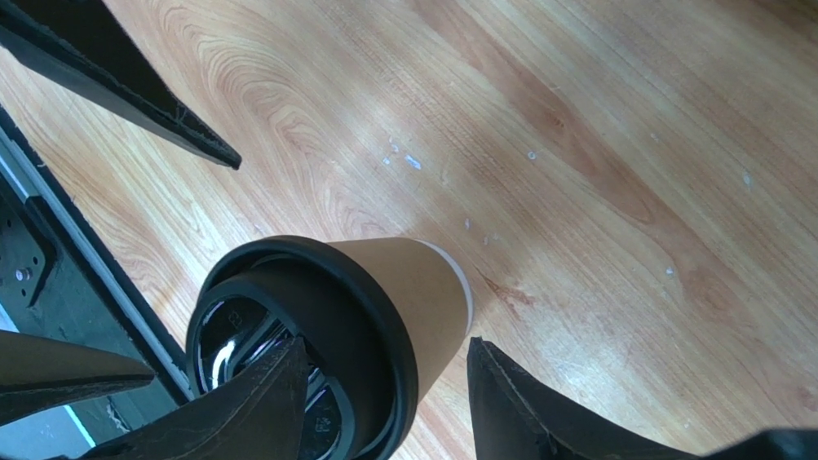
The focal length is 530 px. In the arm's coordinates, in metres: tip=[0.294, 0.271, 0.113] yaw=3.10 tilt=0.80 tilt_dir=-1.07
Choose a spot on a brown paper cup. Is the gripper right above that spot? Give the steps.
Brown paper cup: pixel (410, 294)
Going straight down, the gripper lands at: (399, 342)
Gap right in the picture ≈ -0.006 m (measured in the arm's xy plane; from this camera angle, the point appears right of the landing spot)
Gap up in the picture ≈ 0.010 m
Picture right, in the arm's axes = (cos(yaw), sin(yaw)) = (cos(3.10), sin(3.10)) = (-0.999, 0.042)
Picture up, in the arm's axes = (-sin(yaw), cos(yaw)) = (-0.042, -0.999)
Move = gap right × picture right + gap up × picture up = -0.006 × (-0.999, 0.042) + 0.010 × (-0.042, -0.999) = (0.006, -0.010) m
New position = tip + move = (0.294, 0.271) + (0.006, -0.010) = (0.300, 0.261) m
Length of the move = √(0.006² + (-0.010)²) = 0.012 m
Lined up (within 0.02 m)? 0.012 < 0.02, so yes
